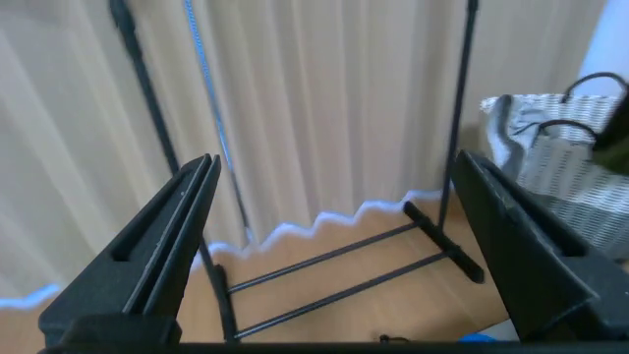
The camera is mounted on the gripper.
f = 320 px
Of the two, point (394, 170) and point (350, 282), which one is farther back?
point (394, 170)
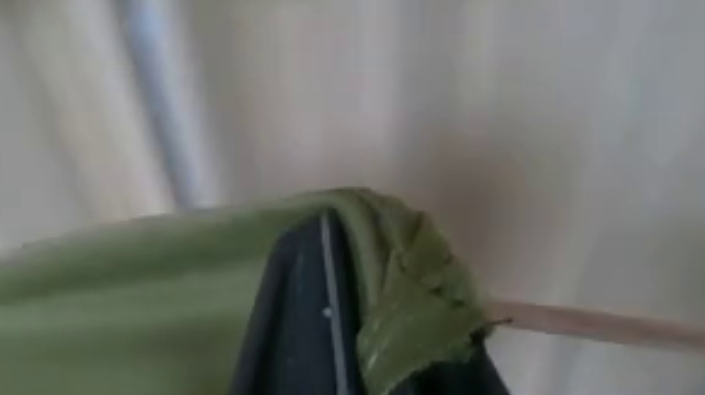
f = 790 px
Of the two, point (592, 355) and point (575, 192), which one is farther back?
point (592, 355)
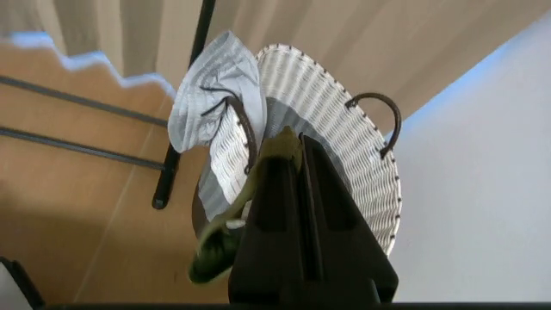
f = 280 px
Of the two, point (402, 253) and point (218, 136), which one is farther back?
point (402, 253)
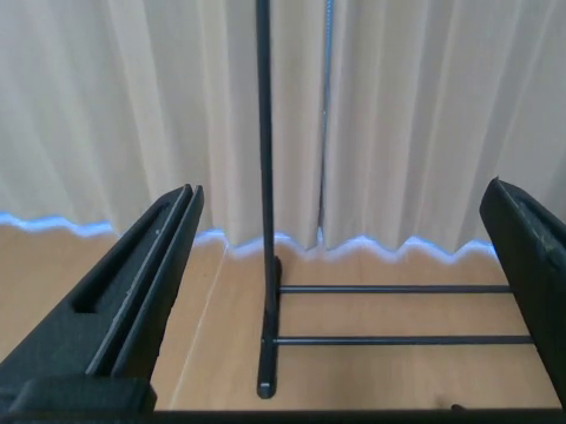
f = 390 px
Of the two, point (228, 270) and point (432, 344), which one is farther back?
point (228, 270)
